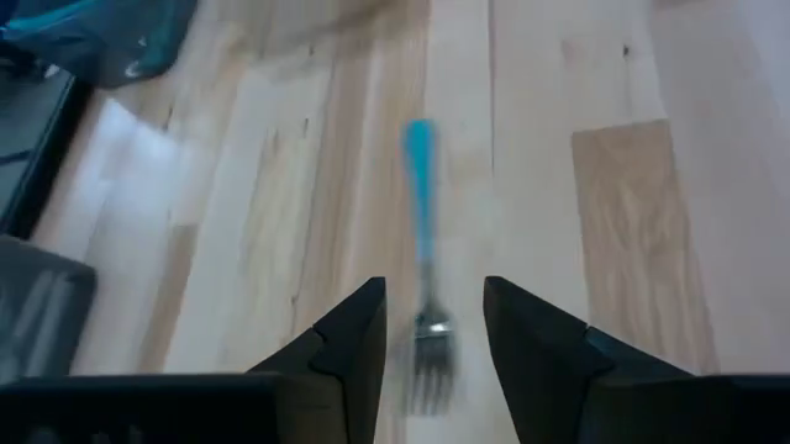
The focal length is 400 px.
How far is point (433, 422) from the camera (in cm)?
19.2
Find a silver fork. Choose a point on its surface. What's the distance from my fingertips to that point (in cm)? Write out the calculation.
Where the fingertips would meet: at (436, 295), depth ≈ 11.0 cm
Silver fork: at (432, 376), depth ≈ 20.0 cm
Ahead = object depth - fingertip depth = 20.0 - 11.0 = 9.0 cm
Right of the fingertips ≈ 0.7 cm
Down from the fingertips ≈ 5.6 cm
Straight-line distance = sqrt(ahead^2 + right^2 + down^2) = sqrt(9.0^2 + 0.7^2 + 5.6^2) = 10.6 cm
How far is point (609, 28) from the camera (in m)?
0.23
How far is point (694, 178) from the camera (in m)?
0.19
